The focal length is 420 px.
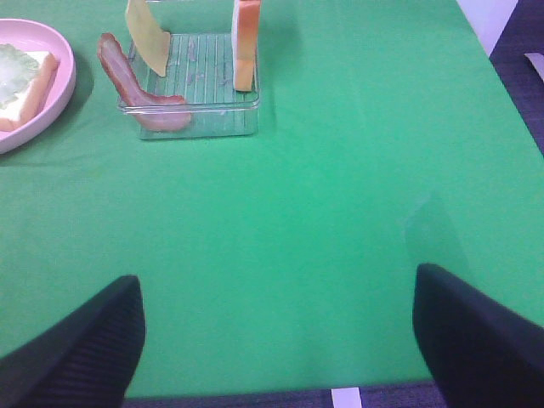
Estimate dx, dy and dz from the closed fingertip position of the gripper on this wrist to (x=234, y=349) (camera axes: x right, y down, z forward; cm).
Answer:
(-2.9, 9.0, 20.1)

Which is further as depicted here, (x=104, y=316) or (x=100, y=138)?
(x=100, y=138)

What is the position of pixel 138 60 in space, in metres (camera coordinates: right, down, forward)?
(-0.146, -0.140, 0.470)

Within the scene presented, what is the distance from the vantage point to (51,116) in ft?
1.413

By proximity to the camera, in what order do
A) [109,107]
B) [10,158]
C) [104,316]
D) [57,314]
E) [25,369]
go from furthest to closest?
[109,107]
[10,158]
[57,314]
[104,316]
[25,369]

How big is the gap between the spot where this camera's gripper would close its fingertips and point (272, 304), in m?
0.228

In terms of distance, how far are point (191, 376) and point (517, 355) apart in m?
0.278

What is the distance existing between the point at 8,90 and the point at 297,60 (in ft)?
1.023

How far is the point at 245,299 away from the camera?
0.343 metres

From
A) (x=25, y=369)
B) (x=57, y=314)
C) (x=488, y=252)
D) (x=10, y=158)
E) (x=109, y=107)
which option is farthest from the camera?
(x=109, y=107)

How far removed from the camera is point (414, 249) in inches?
14.48

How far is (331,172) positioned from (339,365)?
0.580ft

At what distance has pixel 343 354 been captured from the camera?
31.9 centimetres

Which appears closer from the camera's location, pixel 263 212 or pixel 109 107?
pixel 263 212

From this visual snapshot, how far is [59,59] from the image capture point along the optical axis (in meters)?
0.484

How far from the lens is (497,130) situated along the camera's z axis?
0.444 metres

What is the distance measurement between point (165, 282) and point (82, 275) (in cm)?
6.9

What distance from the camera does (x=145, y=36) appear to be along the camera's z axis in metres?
0.467

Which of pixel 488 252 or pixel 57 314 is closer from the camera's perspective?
pixel 57 314

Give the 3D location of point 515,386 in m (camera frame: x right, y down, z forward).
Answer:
(0.043, 0.035, 0.075)

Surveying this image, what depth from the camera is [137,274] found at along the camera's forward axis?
35.5cm

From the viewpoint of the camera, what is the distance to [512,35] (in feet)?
5.811

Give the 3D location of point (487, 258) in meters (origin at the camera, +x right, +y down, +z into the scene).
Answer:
(0.182, 0.060, 0.363)

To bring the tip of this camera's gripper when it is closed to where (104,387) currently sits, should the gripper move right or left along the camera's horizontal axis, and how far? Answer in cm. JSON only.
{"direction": "left", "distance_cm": 3.7}

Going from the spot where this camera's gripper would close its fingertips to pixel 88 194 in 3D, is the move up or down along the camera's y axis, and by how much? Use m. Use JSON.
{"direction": "up", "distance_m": 0.026}

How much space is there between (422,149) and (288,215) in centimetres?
15.7

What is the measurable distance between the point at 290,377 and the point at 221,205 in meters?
0.159
